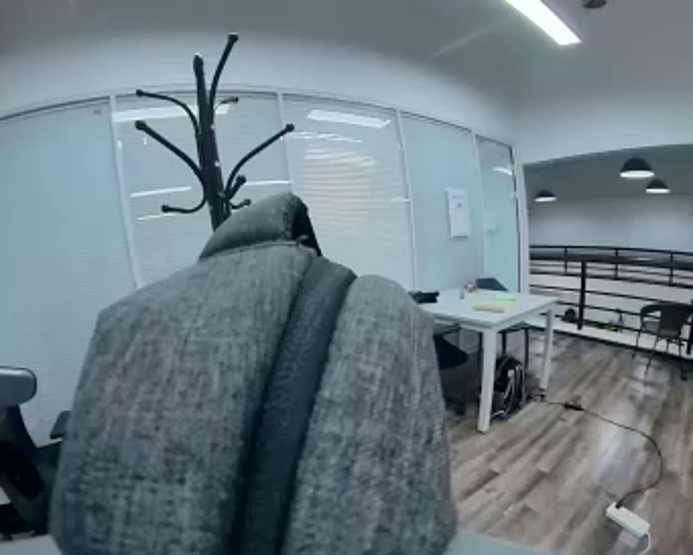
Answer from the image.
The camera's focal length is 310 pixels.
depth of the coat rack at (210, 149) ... 0.65 m
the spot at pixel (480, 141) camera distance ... 3.17 m
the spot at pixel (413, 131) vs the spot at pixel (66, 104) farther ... the spot at pixel (413, 131)
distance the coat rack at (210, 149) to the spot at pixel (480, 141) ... 3.24 m
